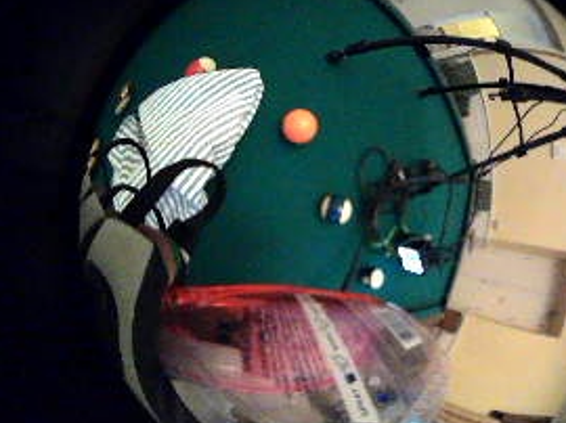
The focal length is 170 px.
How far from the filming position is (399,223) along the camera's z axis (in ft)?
1.293

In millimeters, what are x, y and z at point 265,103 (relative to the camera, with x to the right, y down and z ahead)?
(-47, -183, 268)

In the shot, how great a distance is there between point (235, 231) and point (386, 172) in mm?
364

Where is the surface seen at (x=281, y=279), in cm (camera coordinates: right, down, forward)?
(-0.8, 12.3, 30.6)

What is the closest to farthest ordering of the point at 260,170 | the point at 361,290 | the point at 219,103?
the point at 219,103, the point at 260,170, the point at 361,290

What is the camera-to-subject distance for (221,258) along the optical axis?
0.903 ft

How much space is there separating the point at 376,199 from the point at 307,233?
0.575ft

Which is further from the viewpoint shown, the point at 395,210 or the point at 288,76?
the point at 395,210

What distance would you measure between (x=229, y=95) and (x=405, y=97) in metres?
0.526

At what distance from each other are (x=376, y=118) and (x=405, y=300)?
63.1cm

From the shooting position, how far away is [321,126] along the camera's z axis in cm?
30.2

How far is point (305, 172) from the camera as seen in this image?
11.95 inches

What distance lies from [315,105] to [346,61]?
0.580 feet

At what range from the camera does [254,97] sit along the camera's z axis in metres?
0.222

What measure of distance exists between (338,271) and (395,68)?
0.649 m

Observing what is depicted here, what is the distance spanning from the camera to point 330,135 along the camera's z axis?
0.309 m

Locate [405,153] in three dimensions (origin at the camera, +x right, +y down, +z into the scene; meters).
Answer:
(0.339, -0.175, 0.386)

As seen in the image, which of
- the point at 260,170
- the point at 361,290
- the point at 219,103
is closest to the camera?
the point at 219,103

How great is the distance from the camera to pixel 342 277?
0.351 meters

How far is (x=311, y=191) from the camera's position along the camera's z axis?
0.311 meters

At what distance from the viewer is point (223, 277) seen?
0.277m

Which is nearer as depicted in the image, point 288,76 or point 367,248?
point 288,76

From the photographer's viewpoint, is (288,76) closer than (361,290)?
Yes
